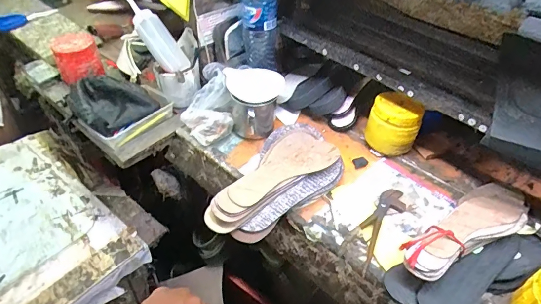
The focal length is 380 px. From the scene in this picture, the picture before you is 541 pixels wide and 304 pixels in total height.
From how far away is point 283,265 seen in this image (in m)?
0.93

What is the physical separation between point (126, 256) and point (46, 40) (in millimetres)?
544

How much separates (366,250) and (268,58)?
0.47 meters

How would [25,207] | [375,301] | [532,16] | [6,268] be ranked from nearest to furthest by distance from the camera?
[532,16] < [375,301] < [6,268] < [25,207]

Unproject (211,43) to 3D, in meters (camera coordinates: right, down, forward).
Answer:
(-0.125, -0.231, 0.801)

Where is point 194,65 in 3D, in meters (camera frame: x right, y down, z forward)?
(-0.159, -0.181, 0.786)

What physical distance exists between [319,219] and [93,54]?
608mm

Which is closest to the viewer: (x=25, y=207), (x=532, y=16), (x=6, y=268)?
(x=532, y=16)

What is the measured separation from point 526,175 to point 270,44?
562 millimetres

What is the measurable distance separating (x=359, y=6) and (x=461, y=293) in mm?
670

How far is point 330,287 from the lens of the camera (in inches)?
23.80

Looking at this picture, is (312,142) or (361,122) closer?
(312,142)

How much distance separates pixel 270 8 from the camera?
0.72 m

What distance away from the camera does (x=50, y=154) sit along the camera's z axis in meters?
0.90

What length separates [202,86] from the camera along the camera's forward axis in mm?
774

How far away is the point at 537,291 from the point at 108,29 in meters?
0.96

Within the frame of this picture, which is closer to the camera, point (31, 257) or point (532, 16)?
point (532, 16)

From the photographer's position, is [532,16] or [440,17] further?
[440,17]

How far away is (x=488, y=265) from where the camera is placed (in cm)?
53.6

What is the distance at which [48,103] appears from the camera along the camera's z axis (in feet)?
2.70

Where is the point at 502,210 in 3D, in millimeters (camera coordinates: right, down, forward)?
(362, 91, 587)

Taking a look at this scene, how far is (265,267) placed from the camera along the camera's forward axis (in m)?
0.93

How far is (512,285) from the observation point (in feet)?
1.75
